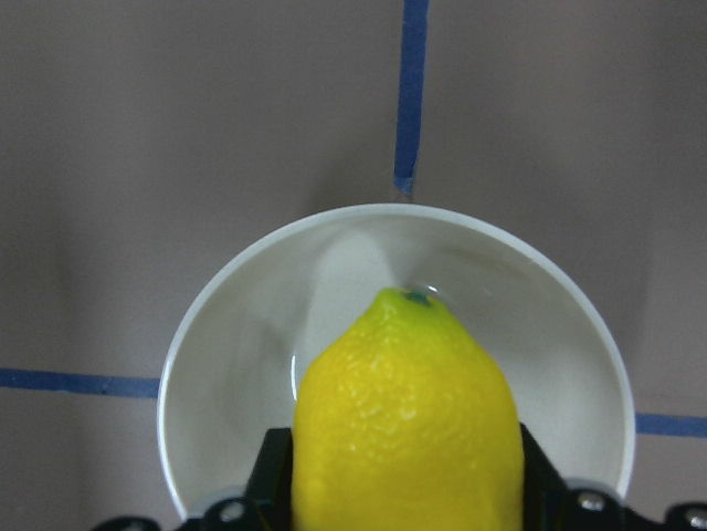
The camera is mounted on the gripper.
1. Of point x=116, y=80 and point x=623, y=404, which is a longer way from the camera?
point x=116, y=80
